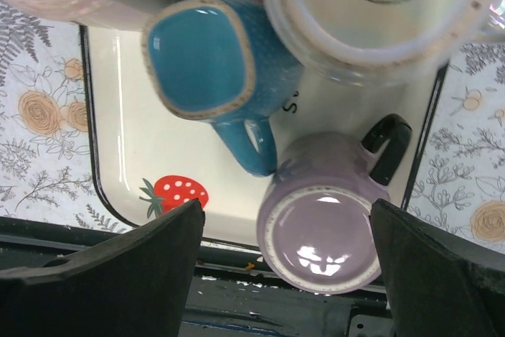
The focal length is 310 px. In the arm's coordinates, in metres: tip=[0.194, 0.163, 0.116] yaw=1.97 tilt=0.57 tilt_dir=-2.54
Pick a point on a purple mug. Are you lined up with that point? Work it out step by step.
Purple mug: at (334, 173)
Where the gripper would land: (292, 187)
Error right in the image: about 0.023 m
Error up in the image: about 0.006 m
Image right, in the arm's axes = (cos(yaw), sin(yaw)) = (cos(1.97), sin(1.97)) = (-0.389, 0.921)
Image up, in the arm's axes = (-sin(yaw), cos(yaw)) = (-0.921, -0.389)
Move = error right * image right + error up * image up = 0.023 * (-0.389, 0.921) + 0.006 * (-0.921, -0.389) = (-0.014, 0.019) m
New position = tip + move = (0.194, 0.163) + (-0.014, 0.019) = (0.180, 0.182) m
Distance to move = sqrt((-0.014)^2 + 0.019^2) = 0.024 m
Lined up (within 0.02 m)? 0.024 >= 0.02, so no
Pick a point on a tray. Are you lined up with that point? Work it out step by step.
Tray: at (152, 146)
Where the gripper would land: (292, 187)
Error right in the image: about -0.131 m
Error up in the image: about -0.001 m
Image right, in the arm's axes = (cos(yaw), sin(yaw)) = (cos(1.97), sin(1.97)) = (-0.389, 0.921)
Image up, in the arm's axes = (-sin(yaw), cos(yaw)) = (-0.921, -0.389)
Move = error right * image right + error up * image up = -0.131 * (-0.389, 0.921) + (-0.001) * (-0.921, -0.389) = (0.052, -0.120) m
New position = tip + move = (0.194, 0.163) + (0.052, -0.120) = (0.246, 0.043) m
Distance to move = sqrt(0.052^2 + (-0.120)^2) = 0.131 m
Lined up (within 0.02 m)? 0.131 >= 0.02, so no
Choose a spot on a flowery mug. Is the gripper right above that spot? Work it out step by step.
Flowery mug: at (374, 38)
Where the gripper would land: (292, 187)
Error right in the image: about 0.035 m
Error up in the image: about 0.073 m
Image right, in the arm's axes = (cos(yaw), sin(yaw)) = (cos(1.97), sin(1.97)) = (-0.389, 0.921)
Image up, in the arm's axes = (-sin(yaw), cos(yaw)) = (-0.921, -0.389)
Move = error right * image right + error up * image up = 0.035 * (-0.389, 0.921) + 0.073 * (-0.921, -0.389) = (-0.081, 0.004) m
New position = tip + move = (0.194, 0.163) + (-0.081, 0.004) = (0.113, 0.167) m
Distance to move = sqrt((-0.081)^2 + 0.004^2) = 0.081 m
Lined up (within 0.02 m)? 0.081 >= 0.02, so no
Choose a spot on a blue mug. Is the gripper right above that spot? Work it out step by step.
Blue mug: at (224, 70)
Where the gripper would land: (292, 187)
Error right in the image: about -0.027 m
Error up in the image: about 0.061 m
Image right, in the arm's axes = (cos(yaw), sin(yaw)) = (cos(1.97), sin(1.97)) = (-0.389, 0.921)
Image up, in the arm's axes = (-sin(yaw), cos(yaw)) = (-0.921, -0.389)
Move = error right * image right + error up * image up = -0.027 * (-0.389, 0.921) + 0.061 * (-0.921, -0.389) = (-0.046, -0.049) m
New position = tip + move = (0.194, 0.163) + (-0.046, -0.049) = (0.148, 0.114) m
Distance to move = sqrt((-0.046)^2 + (-0.049)^2) = 0.067 m
Lined up (within 0.02 m)? 0.067 >= 0.02, so no
